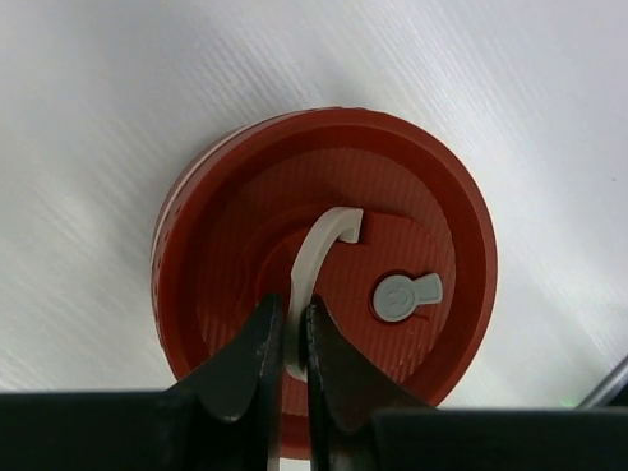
Q: Compared with point <610, 213>, is point <81, 41> closer to the camera? Yes or no?
A: yes
Q: Compared with point <252, 395>, is point <234, 281> closer to the camera? Yes or no?
A: no
Q: Compared with point <472, 368>, is point <305, 358> closer to the camera? Yes or no?
A: yes
